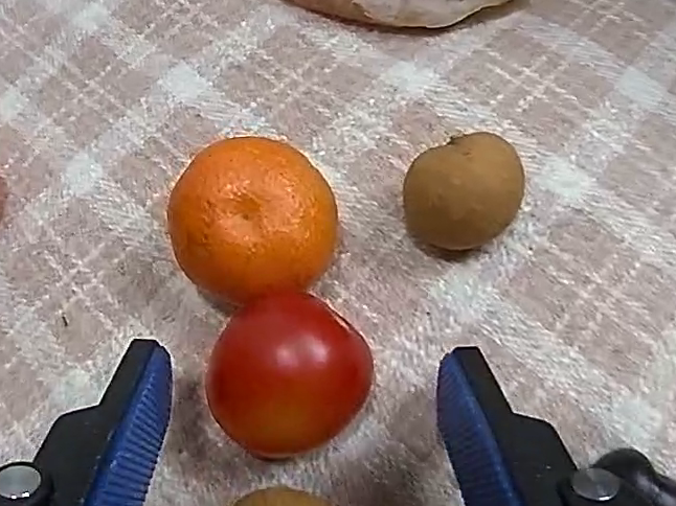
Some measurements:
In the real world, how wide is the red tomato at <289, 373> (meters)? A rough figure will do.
roughly 0.03 meters

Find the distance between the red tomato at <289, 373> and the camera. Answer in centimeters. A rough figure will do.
roughly 11 centimeters

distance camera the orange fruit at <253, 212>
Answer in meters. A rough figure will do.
roughly 0.13 meters

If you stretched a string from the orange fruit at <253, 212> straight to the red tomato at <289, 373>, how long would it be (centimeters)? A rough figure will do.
roughly 3 centimeters

